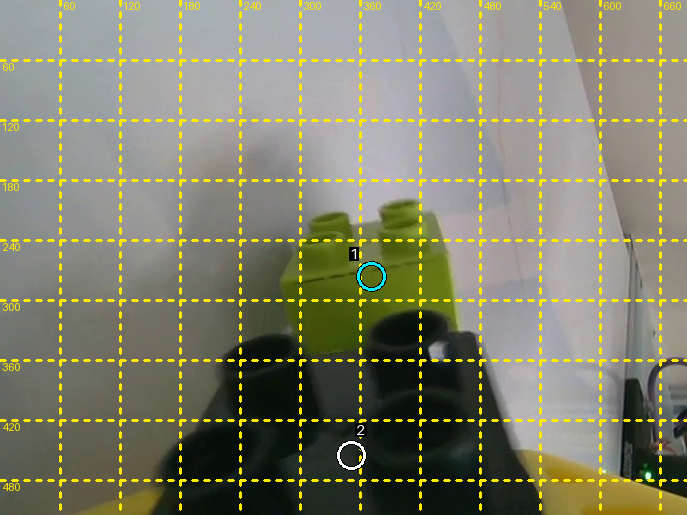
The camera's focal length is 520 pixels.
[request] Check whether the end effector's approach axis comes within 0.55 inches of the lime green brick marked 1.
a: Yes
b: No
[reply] b: No
